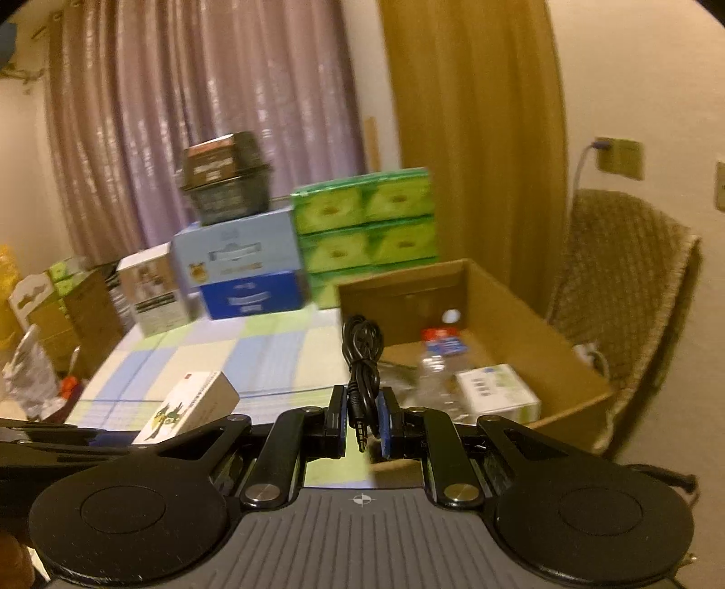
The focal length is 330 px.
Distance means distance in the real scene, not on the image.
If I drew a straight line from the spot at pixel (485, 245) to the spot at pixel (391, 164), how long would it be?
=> About 35.0 cm.
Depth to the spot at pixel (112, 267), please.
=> About 142.8 cm.
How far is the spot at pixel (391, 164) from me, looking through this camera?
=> About 89.1 cm.
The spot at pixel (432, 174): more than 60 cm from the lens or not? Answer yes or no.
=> Yes.
